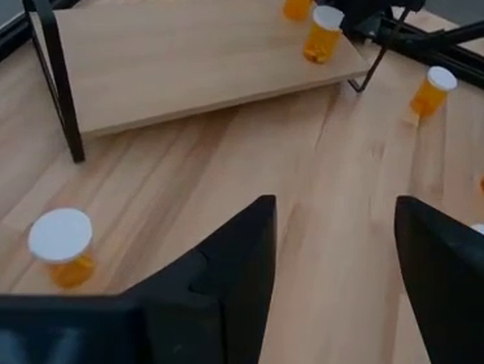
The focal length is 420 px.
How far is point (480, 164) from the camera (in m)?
0.627
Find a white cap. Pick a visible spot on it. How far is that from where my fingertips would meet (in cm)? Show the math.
Where the fingertips would meet: at (342, 219), depth ~ 11.0 cm
White cap: at (60, 237), depth ~ 32.7 cm
Ahead = object depth - fingertip depth = 32.7 - 11.0 = 21.7 cm
Right of the fingertips ~ -20.1 cm
Down from the fingertips ~ 5.2 cm
Straight-line distance = sqrt(ahead**2 + right**2 + down**2) = sqrt(21.7**2 + (-20.1)**2 + 5.2**2) = 30.0 cm
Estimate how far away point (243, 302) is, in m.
0.068
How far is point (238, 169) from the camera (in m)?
0.497
